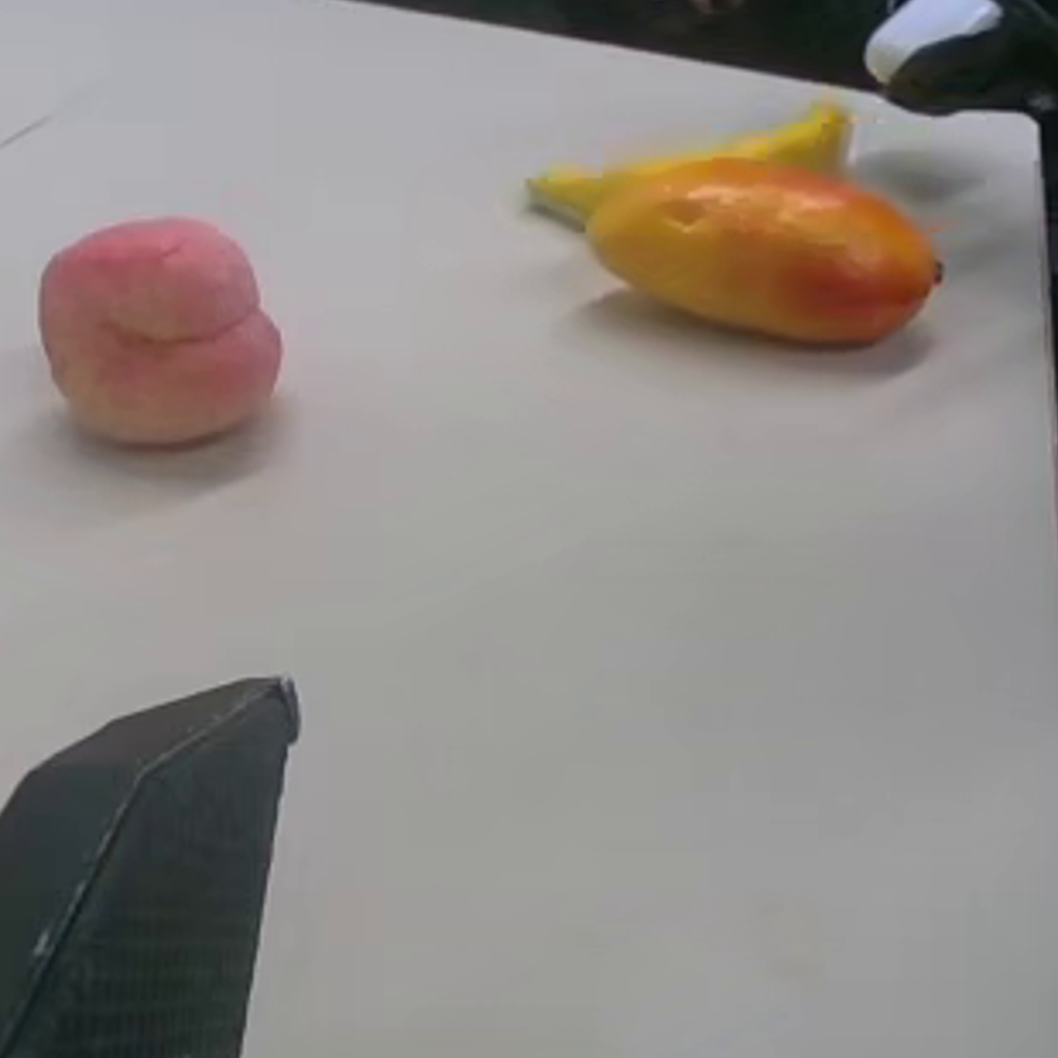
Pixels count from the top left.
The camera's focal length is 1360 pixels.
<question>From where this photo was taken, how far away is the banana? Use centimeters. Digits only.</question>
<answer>46.8</answer>
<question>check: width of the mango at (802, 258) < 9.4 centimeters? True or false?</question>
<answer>True</answer>
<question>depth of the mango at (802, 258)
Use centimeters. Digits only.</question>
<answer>41.3</answer>
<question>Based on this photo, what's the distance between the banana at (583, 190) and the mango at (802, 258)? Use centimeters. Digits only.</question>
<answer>9.5</answer>
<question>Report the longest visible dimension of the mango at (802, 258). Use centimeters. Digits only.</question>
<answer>10.5</answer>
